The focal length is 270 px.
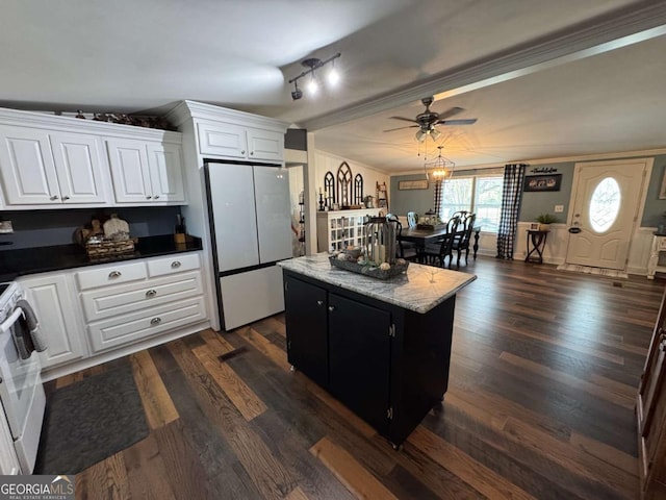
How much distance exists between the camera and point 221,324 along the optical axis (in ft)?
9.43

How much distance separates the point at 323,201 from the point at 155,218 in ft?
10.3

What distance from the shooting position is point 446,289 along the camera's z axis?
1480mm

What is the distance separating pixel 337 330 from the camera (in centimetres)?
172

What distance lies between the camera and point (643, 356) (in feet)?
7.73

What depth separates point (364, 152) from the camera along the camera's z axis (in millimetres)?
5457

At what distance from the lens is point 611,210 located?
4859mm

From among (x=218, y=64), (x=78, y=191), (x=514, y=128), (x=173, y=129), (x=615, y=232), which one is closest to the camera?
(x=218, y=64)

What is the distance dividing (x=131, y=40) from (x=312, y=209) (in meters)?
2.37

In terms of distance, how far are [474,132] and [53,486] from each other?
518 cm

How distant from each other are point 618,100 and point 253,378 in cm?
444

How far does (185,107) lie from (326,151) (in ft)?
11.0

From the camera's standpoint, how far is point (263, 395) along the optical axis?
1.98 m

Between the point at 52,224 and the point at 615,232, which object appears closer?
the point at 52,224

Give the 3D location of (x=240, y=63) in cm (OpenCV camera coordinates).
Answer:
(-64, -129, 184)

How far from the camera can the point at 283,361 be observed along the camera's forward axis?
237 centimetres

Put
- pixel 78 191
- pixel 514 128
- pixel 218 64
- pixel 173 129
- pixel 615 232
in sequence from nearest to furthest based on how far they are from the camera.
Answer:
pixel 218 64
pixel 78 191
pixel 173 129
pixel 514 128
pixel 615 232

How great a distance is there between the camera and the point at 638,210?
4621mm

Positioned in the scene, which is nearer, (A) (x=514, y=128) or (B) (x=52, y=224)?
(B) (x=52, y=224)

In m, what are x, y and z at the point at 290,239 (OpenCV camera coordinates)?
(-0.52, -0.13, 3.28)

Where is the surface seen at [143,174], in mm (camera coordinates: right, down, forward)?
(-1856, -737, 2600)

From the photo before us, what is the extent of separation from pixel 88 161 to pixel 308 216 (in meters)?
2.23
